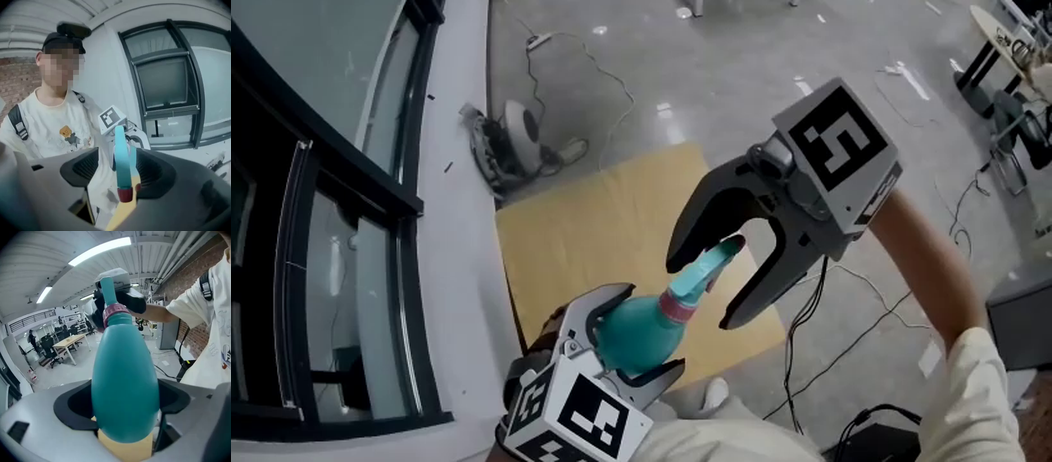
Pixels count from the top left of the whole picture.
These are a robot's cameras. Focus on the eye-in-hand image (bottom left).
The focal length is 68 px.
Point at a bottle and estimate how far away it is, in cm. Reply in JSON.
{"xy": [123, 385], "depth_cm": 5.9}
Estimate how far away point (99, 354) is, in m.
0.073
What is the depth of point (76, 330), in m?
3.301
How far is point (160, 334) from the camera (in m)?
2.088
